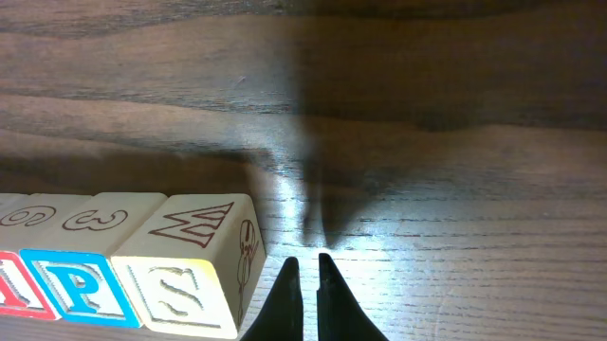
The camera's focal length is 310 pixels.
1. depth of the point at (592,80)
roughly 0.07 metres
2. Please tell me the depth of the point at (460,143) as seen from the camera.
roughly 0.08 metres
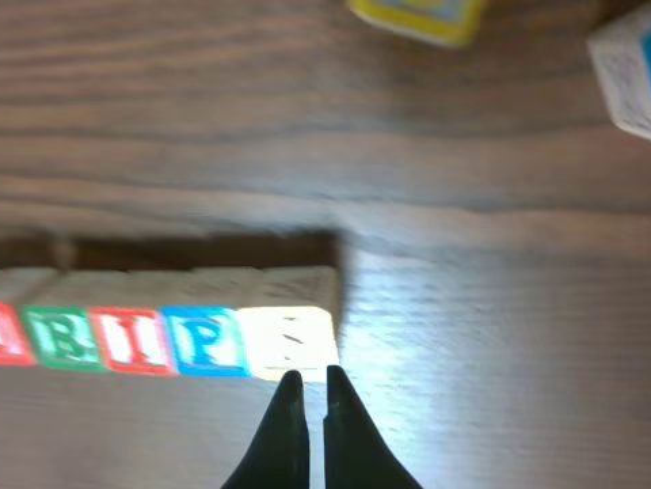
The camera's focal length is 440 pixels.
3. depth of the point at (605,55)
roughly 0.12 metres
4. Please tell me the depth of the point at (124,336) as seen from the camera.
roughly 0.16 metres
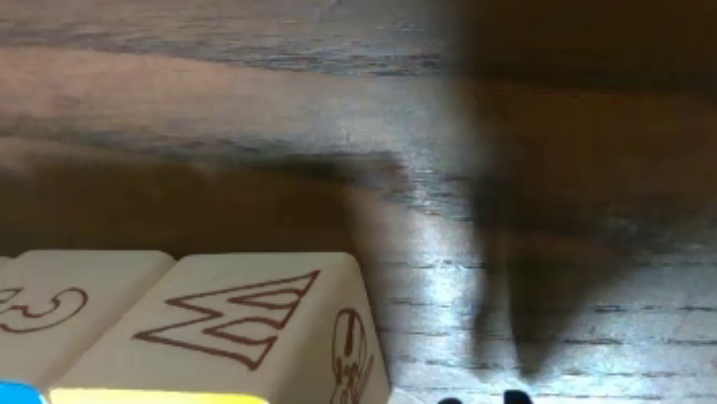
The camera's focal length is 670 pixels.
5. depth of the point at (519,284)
roughly 0.09 metres
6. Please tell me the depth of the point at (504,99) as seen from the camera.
roughly 0.08 metres
